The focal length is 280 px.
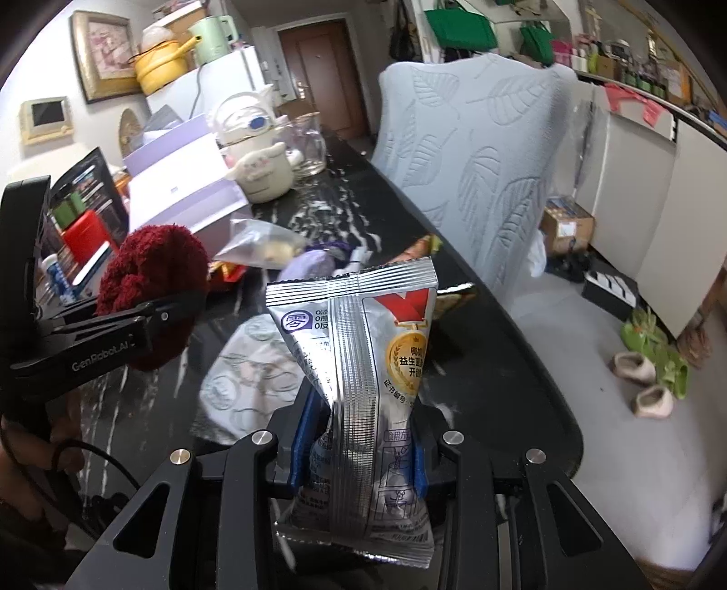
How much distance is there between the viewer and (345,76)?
9.264ft

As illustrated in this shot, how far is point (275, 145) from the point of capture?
345mm

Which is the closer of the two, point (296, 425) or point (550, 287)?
point (296, 425)

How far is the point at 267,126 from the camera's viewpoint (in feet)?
1.110

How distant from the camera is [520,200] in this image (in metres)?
0.287

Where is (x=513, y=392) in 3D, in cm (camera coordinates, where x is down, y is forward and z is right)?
(5.1, 15.0, 9.7)

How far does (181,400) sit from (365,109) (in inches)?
165.37

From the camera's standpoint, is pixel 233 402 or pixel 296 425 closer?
pixel 296 425

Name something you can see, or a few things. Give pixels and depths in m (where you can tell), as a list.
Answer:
- silver foil snack packet (364, 376): 0.081 m
- clear bag (263, 243)

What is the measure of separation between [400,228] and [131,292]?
26.0cm

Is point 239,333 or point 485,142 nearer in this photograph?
point 239,333

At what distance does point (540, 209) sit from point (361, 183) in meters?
0.265

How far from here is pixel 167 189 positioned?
0.419 m

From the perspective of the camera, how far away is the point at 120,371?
226 millimetres

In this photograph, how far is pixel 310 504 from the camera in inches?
2.94

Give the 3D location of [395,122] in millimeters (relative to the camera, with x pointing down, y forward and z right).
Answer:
(-400, 498, 81)

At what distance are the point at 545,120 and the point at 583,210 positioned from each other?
4.541 ft

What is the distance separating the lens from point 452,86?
356 mm
